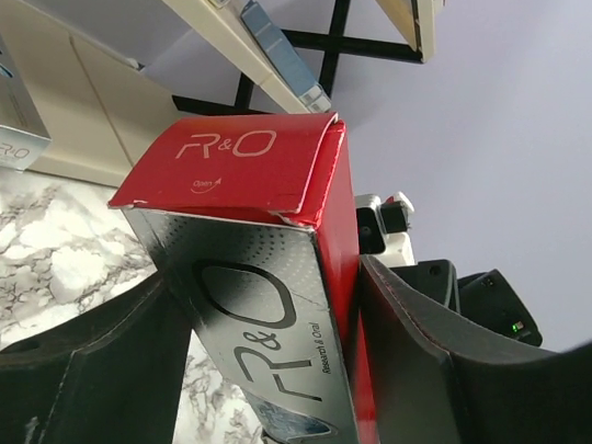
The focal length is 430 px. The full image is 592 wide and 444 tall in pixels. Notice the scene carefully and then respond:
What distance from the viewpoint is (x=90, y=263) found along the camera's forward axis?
0.411 metres

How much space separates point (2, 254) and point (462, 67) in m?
0.707

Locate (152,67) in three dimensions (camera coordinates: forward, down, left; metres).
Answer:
(0.839, -0.305, 0.283)

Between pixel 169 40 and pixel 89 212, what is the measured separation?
1.595 feet

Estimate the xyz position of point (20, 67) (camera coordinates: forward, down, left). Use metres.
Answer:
(0.440, -0.161, 0.287)

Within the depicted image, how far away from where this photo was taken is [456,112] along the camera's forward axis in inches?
28.53

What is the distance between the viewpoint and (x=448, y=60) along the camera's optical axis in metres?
0.727

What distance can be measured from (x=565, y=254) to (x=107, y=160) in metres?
0.697

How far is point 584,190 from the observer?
0.687 m

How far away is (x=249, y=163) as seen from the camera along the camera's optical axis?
96mm

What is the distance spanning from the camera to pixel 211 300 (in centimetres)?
11.8

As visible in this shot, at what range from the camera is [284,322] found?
0.113 m

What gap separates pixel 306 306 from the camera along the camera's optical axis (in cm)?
10.5

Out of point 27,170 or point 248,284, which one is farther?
point 27,170

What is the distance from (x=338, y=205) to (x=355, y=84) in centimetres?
70.3

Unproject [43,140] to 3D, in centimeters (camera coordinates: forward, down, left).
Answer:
(33.8, -6.4, 20.1)

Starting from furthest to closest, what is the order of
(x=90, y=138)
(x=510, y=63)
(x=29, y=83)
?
(x=510, y=63), (x=90, y=138), (x=29, y=83)

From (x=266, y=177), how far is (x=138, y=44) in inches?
31.23

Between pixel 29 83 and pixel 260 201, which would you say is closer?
pixel 260 201

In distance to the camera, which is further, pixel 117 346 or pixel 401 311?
pixel 401 311

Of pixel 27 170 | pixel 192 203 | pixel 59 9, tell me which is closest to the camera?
pixel 192 203

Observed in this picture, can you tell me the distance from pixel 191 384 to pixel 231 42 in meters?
0.360

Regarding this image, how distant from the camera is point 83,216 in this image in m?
0.439
